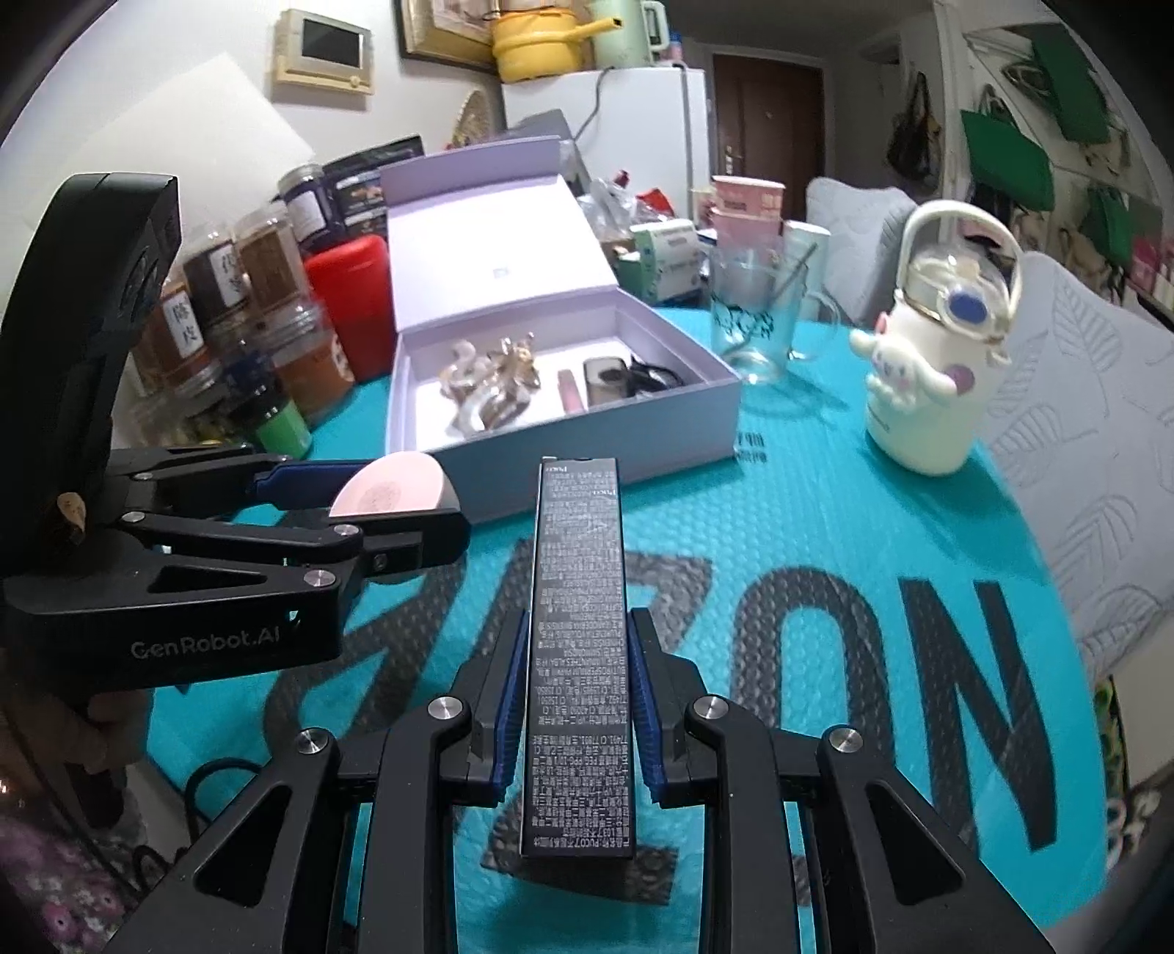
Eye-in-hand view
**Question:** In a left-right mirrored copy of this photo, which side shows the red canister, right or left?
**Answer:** Right.

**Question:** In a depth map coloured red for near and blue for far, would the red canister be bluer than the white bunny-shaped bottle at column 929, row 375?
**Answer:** Yes.

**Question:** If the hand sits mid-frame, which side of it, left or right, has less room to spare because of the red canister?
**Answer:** Left.

